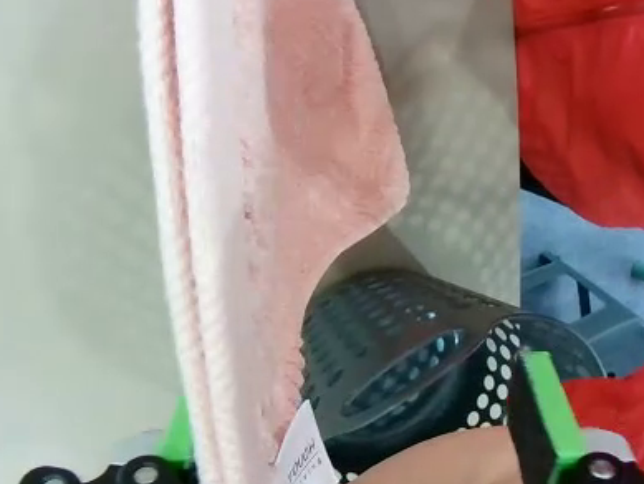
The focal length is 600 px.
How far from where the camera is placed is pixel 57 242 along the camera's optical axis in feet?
1.524

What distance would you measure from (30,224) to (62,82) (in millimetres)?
119

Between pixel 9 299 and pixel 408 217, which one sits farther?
pixel 408 217

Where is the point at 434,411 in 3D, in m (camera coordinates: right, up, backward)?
(0.112, -0.172, -0.579)

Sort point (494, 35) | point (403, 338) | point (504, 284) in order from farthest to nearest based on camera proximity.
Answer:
point (504, 284)
point (494, 35)
point (403, 338)

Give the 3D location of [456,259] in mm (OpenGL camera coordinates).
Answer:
(127, -17, -560)

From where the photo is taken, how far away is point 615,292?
179.5cm

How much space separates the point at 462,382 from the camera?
0.570m

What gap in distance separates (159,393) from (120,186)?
0.188 meters

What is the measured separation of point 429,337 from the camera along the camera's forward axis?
0.328 m

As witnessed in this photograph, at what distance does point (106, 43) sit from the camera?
0.439 meters

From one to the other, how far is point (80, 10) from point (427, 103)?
30.8cm

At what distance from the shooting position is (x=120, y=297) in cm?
48.8

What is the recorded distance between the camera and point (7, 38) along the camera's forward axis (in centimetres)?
41.7

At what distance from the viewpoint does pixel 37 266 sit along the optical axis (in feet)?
1.524

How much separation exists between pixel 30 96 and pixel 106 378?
0.250 meters

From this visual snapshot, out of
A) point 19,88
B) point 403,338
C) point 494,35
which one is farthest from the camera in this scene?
point 494,35

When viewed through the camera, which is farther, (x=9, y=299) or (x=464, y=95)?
(x=464, y=95)

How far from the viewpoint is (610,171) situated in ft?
1.600

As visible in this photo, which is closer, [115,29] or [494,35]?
[115,29]

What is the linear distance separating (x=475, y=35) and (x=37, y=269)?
0.438 metres

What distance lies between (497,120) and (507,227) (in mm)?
106

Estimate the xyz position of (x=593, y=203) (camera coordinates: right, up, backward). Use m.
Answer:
(0.268, 0.037, -0.548)
